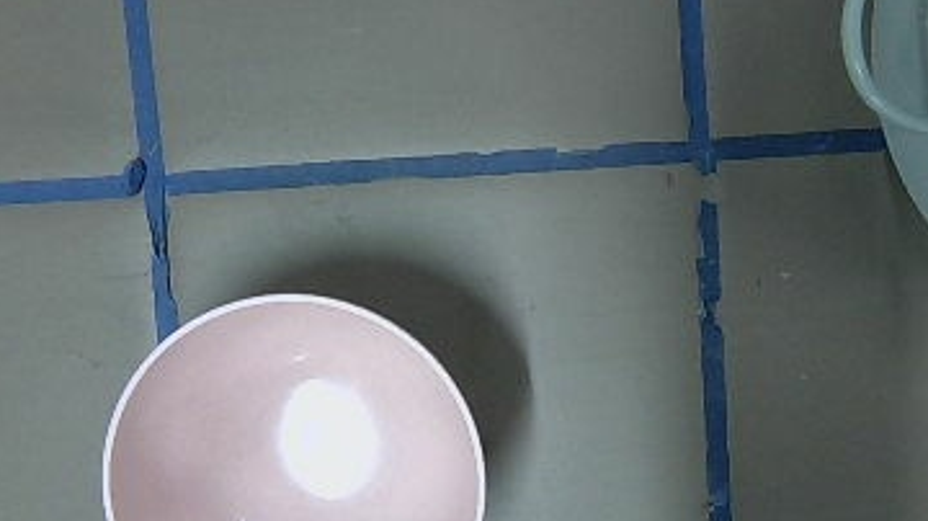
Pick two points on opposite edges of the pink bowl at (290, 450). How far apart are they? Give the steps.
True size ≈ 14.7 cm
Edges: (104, 481), (483, 481)
Size in pixels = 483 − 104 = 379 px
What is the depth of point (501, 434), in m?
0.533
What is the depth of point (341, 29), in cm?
51.5
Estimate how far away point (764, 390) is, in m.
0.530
